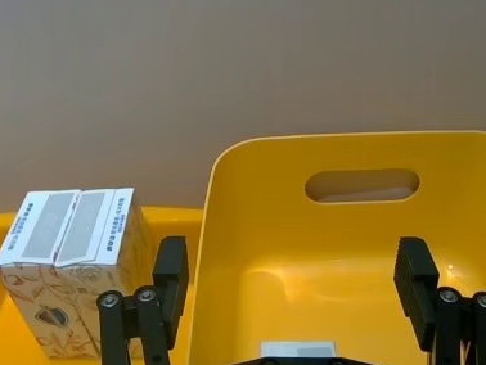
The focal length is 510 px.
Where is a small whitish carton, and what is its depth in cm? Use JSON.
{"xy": [23, 264], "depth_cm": 27.7}
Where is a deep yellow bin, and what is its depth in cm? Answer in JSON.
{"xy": [292, 267], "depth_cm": 39.0}
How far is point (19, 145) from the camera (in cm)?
35.9
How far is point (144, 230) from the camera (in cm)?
33.0
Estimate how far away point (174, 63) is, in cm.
31.3
